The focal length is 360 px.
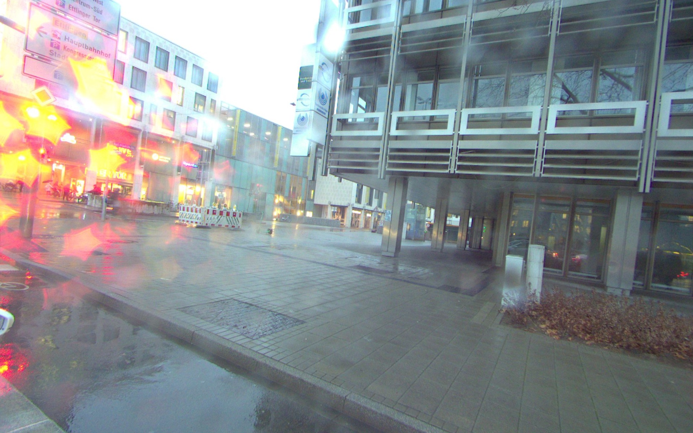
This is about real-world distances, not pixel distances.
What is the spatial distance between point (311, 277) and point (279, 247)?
5.65m

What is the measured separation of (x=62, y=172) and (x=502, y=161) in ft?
184

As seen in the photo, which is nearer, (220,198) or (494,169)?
(494,169)

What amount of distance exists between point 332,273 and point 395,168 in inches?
209

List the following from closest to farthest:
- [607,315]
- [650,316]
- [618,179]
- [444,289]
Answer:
[607,315] < [650,316] < [444,289] < [618,179]

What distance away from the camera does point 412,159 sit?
44.2 feet

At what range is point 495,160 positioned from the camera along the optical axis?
12.0m

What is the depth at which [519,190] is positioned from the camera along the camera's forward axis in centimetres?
1445

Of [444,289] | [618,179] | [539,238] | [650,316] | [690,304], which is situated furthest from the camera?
[539,238]

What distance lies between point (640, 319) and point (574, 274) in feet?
28.8

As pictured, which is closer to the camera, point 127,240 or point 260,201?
point 127,240

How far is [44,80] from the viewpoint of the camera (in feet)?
30.2

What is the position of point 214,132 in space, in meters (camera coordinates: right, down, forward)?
(-19.89, -13.44, 53.17)

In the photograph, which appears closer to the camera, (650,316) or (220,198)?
(650,316)

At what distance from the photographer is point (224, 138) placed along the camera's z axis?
5842 centimetres

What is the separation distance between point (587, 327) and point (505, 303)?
1844 millimetres

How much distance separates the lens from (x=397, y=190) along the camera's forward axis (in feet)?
46.3

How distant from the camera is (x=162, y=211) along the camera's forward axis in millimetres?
25919

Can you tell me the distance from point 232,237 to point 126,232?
7459 mm

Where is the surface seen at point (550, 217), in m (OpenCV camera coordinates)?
(7.98, -0.32, 14.05)

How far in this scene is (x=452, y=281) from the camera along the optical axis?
9.96 m

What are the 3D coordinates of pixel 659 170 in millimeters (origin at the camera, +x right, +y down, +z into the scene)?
(8015, -1379, 9149)

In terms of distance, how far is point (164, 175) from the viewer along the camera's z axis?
50.9 m
